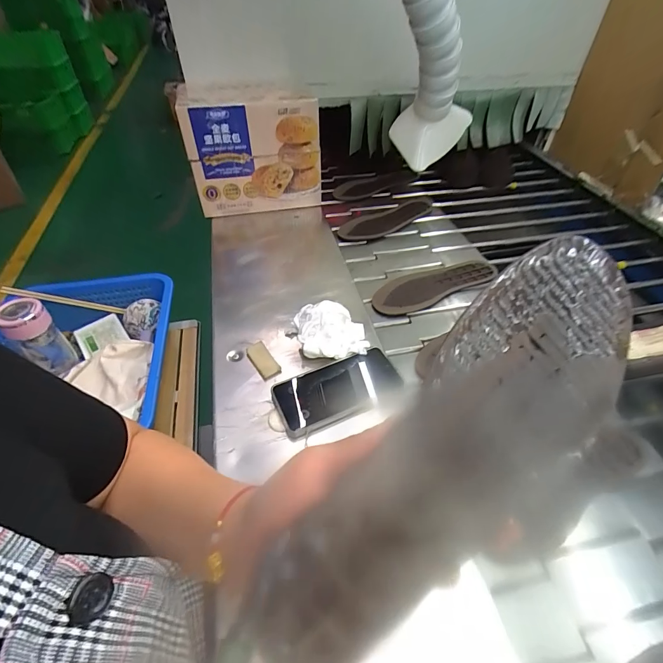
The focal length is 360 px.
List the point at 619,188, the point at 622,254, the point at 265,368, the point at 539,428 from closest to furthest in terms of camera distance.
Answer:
the point at 539,428 < the point at 265,368 < the point at 622,254 < the point at 619,188

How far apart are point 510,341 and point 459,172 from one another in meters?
1.081

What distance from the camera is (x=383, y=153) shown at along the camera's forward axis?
3.311ft

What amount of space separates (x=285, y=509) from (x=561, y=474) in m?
0.132

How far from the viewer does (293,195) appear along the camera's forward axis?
0.809 metres

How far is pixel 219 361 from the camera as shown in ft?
1.705

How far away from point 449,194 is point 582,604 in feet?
2.990

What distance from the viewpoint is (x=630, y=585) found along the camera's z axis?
0.377 meters

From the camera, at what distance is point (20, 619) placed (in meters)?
0.143

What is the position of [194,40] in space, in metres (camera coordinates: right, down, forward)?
(-0.256, -0.543, 0.679)

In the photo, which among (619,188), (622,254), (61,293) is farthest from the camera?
(619,188)

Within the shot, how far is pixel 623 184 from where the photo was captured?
0.882m

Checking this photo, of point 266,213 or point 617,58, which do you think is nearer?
point 266,213

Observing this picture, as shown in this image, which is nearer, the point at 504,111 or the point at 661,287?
the point at 661,287

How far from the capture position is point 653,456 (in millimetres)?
472

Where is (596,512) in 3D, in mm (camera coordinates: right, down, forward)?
(305, 208, 418)

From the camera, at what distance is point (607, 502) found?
42.4 centimetres

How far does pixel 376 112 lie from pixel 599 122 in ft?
2.314

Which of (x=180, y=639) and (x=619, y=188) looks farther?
(x=619, y=188)

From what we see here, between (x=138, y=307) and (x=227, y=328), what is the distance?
0.266m

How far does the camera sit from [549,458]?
0.169 meters

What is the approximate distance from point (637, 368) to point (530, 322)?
1.675 feet

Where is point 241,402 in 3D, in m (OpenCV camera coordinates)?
(-0.117, 0.092, 0.474)
